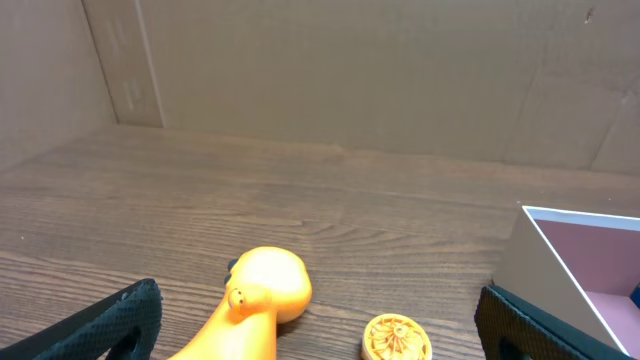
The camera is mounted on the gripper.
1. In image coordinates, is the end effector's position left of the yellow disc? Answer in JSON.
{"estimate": true}
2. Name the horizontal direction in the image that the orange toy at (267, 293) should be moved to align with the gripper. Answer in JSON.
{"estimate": "right"}
